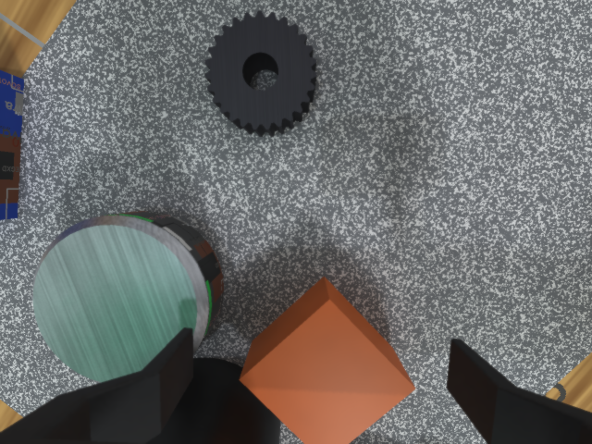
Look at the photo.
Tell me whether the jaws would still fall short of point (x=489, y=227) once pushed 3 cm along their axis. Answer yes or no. yes
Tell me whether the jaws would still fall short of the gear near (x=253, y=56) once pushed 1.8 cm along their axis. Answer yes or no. yes
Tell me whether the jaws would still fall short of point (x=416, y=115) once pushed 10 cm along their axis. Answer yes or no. no
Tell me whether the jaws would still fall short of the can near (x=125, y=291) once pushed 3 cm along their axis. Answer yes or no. no
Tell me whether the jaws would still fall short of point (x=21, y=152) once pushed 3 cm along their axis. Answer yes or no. yes
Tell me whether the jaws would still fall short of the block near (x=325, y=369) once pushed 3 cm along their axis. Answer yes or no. no
